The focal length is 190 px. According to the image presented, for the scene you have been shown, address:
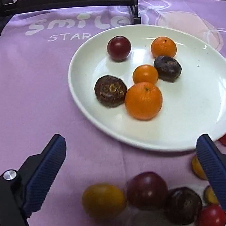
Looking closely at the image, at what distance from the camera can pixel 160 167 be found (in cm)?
20.8

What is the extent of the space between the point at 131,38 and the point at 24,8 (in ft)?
0.962

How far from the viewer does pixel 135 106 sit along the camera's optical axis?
219 mm

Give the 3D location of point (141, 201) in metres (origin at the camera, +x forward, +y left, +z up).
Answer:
(0.161, -0.025, -0.083)

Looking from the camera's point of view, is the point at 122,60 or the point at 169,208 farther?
the point at 122,60

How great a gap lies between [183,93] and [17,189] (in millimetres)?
254

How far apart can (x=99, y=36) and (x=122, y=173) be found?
22.7 cm

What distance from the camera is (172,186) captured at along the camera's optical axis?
7.64 inches

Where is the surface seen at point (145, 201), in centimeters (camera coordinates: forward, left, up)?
(16.0, -2.8, -8.4)

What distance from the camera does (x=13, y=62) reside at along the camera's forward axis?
304 mm

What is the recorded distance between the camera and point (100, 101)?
0.243m

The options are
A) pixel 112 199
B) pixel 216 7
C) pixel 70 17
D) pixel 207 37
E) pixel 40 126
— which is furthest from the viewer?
pixel 216 7

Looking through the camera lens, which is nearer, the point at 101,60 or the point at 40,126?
the point at 40,126

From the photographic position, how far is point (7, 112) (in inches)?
9.68

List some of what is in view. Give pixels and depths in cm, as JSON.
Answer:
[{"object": "dark wrinkled fruit", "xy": [167, 68], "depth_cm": 26.5}, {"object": "largest orange", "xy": [142, 101], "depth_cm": 21.5}, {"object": "small orange", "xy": [164, 47], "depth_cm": 28.7}, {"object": "dark red plum", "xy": [118, 48], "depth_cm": 28.4}, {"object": "white plate", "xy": [209, 106], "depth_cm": 25.1}]

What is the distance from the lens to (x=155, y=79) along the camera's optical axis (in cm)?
25.2

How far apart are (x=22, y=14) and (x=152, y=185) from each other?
513mm

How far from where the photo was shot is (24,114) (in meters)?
0.246
